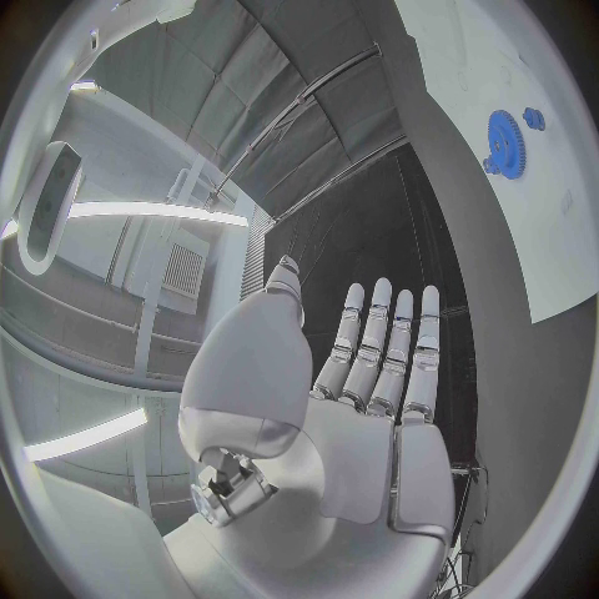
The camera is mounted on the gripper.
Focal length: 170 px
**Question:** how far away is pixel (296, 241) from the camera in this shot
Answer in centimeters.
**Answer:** 113.3 centimeters

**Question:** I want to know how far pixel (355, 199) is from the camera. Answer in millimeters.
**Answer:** 907 millimeters

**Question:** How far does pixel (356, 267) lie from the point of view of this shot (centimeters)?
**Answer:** 82.9 centimeters

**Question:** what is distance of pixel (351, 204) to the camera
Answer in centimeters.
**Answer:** 91.5 centimeters

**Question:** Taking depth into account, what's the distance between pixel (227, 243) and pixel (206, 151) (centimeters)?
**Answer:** 113.4 centimeters

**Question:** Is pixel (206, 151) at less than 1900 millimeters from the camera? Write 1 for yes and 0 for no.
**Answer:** 1

